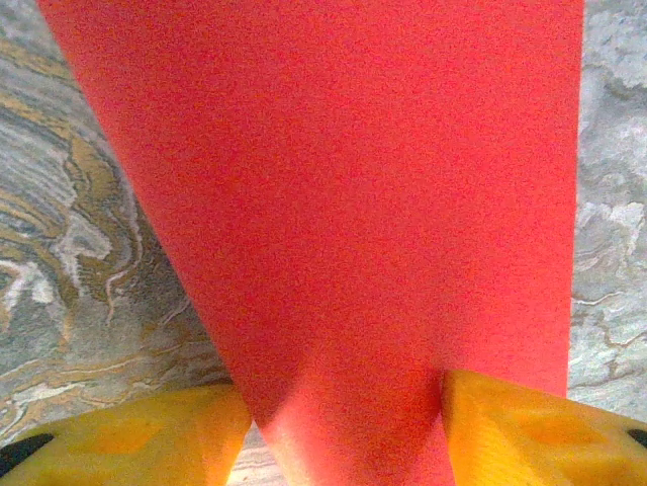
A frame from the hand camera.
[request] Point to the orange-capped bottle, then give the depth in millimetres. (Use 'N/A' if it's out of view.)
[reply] N/A
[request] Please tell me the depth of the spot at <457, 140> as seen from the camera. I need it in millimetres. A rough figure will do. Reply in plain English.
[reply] About 79 millimeters from the camera.
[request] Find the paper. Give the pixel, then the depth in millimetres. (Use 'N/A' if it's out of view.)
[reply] <344, 182>, 74 millimeters
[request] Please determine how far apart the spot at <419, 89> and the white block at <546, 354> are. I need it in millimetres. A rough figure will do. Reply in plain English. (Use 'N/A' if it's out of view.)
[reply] N/A
